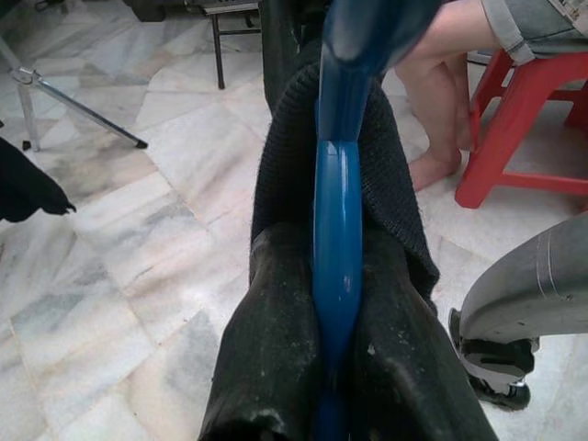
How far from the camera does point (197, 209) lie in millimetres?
1067

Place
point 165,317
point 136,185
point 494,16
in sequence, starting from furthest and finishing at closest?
point 136,185 > point 165,317 > point 494,16

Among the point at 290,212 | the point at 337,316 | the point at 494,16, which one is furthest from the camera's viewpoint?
the point at 494,16

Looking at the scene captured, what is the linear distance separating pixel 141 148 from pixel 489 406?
1.20 m

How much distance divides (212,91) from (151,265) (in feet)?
2.29

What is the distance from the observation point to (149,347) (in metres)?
0.87

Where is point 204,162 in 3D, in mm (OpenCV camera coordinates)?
(-279, -192, 1162)

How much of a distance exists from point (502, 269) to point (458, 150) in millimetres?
680

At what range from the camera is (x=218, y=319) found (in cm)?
89.0

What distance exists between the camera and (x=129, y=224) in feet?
3.51

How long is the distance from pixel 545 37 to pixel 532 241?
477mm

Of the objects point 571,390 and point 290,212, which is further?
point 571,390

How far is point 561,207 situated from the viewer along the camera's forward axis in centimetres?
93.2

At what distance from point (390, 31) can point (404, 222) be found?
4.8 centimetres

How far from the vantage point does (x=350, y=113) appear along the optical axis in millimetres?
64

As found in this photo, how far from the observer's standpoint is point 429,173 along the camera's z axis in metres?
0.98

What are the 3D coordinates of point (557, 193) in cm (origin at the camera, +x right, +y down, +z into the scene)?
(68.2, -7.9, 95.3)

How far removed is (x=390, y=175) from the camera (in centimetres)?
8.8

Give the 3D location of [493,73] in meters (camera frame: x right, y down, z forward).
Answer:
(0.526, -0.394, 0.968)

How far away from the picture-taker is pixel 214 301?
3.001ft

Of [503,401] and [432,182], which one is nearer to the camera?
[503,401]

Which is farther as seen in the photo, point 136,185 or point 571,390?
point 136,185

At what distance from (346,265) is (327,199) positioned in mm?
12
